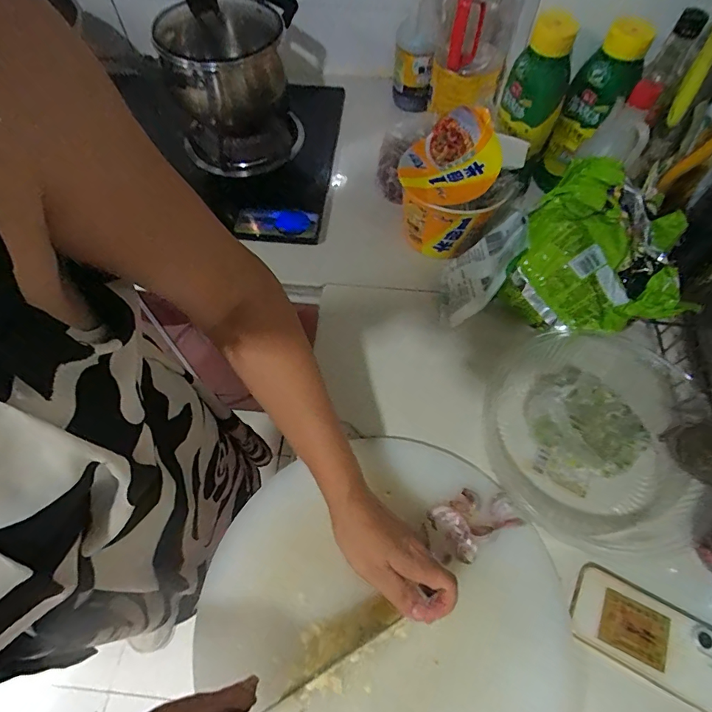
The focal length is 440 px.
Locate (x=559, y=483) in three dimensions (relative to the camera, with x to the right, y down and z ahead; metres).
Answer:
(0.236, 0.149, 0.507)

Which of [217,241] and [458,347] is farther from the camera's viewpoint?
[458,347]

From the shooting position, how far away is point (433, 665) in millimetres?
419

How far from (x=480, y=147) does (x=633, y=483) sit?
0.449 m

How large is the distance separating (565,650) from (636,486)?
0.638 ft

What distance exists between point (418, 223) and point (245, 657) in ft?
1.812

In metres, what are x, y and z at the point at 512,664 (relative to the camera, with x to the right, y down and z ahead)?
(0.151, 0.297, 0.420)

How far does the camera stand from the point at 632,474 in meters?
0.499

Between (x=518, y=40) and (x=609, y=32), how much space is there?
15.4cm

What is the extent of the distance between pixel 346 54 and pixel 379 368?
709 mm

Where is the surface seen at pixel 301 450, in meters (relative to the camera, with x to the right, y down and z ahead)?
(-0.048, 0.083, 0.383)

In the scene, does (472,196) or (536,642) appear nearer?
(536,642)

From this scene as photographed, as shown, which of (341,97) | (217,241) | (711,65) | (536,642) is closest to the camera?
(217,241)

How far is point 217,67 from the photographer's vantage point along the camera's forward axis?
0.632 metres

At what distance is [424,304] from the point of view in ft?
2.053

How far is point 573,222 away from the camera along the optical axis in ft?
1.615

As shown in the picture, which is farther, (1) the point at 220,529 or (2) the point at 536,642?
(1) the point at 220,529

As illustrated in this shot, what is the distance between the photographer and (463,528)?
0.461m

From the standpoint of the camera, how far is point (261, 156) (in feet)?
2.396

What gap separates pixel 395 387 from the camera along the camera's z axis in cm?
60.7

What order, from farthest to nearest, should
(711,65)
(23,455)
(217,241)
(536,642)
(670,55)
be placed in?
(670,55), (711,65), (536,642), (217,241), (23,455)

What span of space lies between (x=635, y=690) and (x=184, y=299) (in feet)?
1.770

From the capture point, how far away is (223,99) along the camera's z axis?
0.673m
